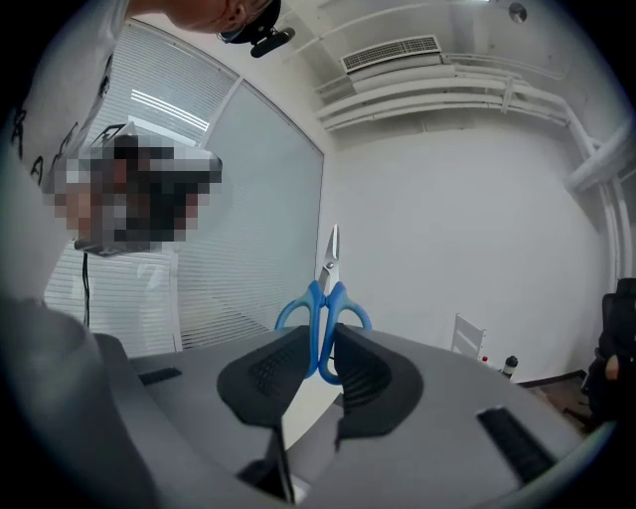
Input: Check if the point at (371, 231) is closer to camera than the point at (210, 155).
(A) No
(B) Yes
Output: A
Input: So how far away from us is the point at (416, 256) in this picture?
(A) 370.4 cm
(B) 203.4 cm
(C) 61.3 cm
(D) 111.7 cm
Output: D
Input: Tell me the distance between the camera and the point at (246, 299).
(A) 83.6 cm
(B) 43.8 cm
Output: A
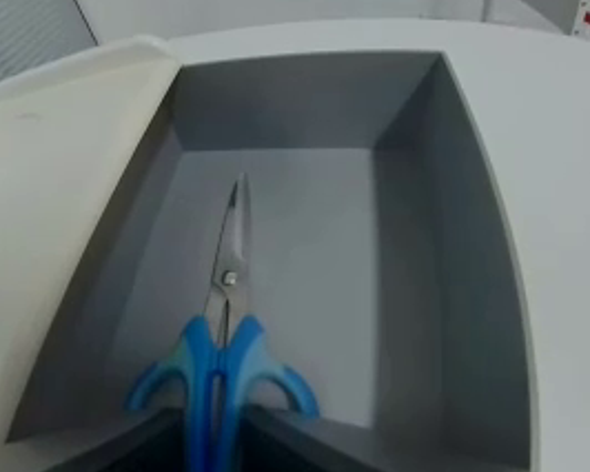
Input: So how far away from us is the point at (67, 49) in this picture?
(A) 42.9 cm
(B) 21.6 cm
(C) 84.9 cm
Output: C
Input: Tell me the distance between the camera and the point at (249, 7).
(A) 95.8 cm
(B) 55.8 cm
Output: A
